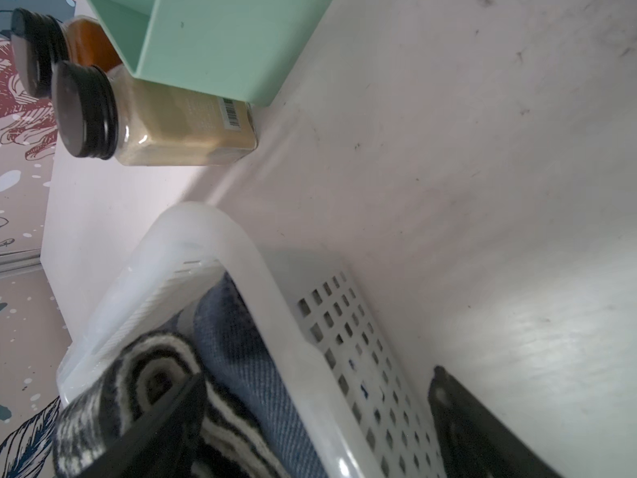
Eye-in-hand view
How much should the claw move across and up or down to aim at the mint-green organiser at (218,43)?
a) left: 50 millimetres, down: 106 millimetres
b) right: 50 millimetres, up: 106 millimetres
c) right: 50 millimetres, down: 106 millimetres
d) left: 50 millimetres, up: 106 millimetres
d)
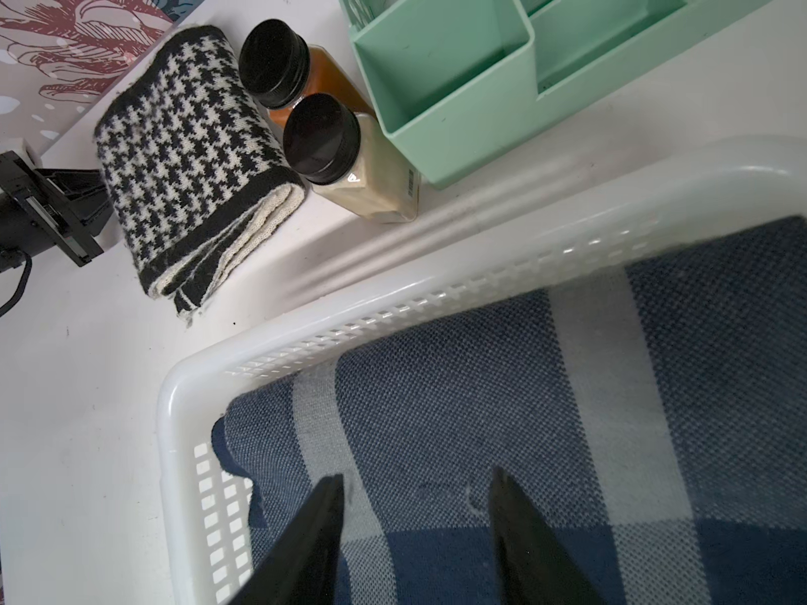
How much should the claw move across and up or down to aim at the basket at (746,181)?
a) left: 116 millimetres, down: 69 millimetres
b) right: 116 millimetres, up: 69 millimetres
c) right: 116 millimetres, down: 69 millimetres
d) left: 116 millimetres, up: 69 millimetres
b)
